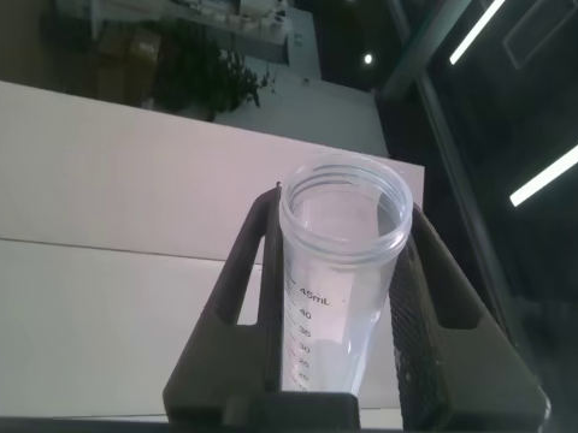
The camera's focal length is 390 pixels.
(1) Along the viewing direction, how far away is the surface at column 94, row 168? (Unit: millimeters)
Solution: 1073 millimeters, roughly.
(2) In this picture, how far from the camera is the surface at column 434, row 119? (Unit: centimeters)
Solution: The depth is 399.5 centimeters.
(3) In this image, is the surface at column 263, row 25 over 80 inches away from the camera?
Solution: yes
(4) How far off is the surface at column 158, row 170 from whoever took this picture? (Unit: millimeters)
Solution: I'd say 1129 millimeters.
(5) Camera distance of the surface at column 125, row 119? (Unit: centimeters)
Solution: The surface at column 125, row 119 sits about 112.3 centimeters away.
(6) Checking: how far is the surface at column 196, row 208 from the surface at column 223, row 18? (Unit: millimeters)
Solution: My estimate is 2767 millimeters.
